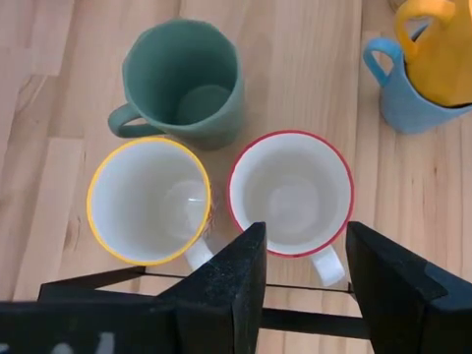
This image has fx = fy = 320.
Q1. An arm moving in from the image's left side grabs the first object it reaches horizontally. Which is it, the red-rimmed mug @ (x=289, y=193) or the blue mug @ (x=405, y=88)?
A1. the red-rimmed mug

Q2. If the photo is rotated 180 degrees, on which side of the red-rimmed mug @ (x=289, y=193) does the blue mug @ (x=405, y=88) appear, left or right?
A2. left

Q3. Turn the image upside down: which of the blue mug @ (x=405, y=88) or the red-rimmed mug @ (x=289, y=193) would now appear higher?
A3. the red-rimmed mug

